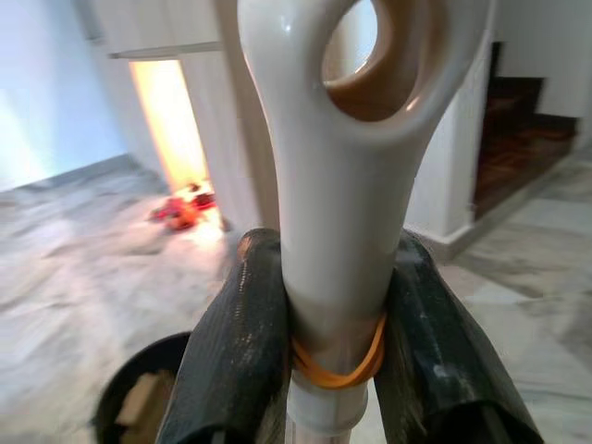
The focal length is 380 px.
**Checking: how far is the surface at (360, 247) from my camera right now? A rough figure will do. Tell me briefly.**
Depth: 6cm.

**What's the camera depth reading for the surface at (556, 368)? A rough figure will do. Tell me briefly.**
Approximately 91cm.

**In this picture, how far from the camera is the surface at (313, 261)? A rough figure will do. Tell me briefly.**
Depth: 6cm.

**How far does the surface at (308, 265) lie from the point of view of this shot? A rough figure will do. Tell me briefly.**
Somewhere near 6cm.

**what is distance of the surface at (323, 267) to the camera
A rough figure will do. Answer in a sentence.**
It's 6cm away.

